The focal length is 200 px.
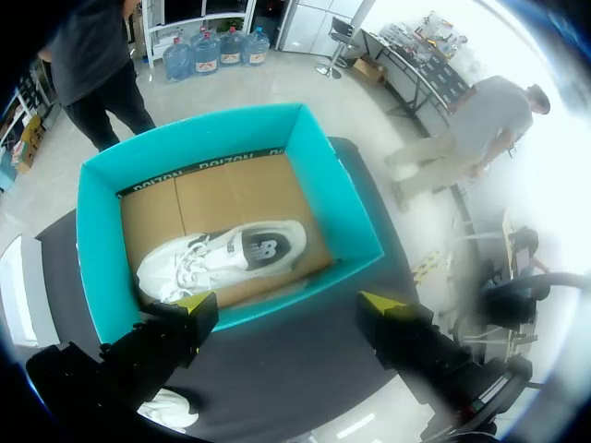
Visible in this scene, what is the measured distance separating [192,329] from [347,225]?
0.916 ft

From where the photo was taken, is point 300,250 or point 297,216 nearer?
point 300,250

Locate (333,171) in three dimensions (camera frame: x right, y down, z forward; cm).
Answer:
(7.1, -8.4, 29.9)

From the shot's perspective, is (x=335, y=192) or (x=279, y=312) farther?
(x=279, y=312)

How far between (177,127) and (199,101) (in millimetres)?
1613

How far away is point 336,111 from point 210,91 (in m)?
1.271

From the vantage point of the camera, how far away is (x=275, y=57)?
182.5 centimetres

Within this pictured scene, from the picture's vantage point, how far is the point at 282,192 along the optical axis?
40.3cm

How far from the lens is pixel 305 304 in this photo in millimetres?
356

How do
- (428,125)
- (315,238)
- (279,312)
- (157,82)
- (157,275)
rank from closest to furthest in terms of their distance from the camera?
(157,275) < (279,312) < (315,238) < (157,82) < (428,125)

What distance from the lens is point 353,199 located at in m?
0.279

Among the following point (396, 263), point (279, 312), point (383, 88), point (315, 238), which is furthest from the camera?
point (383, 88)

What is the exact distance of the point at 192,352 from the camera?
0.068m

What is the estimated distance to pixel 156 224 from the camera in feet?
1.044

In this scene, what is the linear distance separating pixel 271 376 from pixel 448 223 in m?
2.429

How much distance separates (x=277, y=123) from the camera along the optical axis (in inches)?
12.90

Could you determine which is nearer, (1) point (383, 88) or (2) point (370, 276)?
(2) point (370, 276)

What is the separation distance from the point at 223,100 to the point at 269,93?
452 millimetres

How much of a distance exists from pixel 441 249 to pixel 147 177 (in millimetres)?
2337

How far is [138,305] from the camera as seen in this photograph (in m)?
0.261

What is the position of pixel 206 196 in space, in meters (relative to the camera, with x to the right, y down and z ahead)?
(-0.165, -0.055, 0.361)

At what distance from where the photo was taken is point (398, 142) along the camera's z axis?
1.854 meters

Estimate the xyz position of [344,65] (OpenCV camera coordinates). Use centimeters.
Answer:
(75.5, -216.1, 192.0)
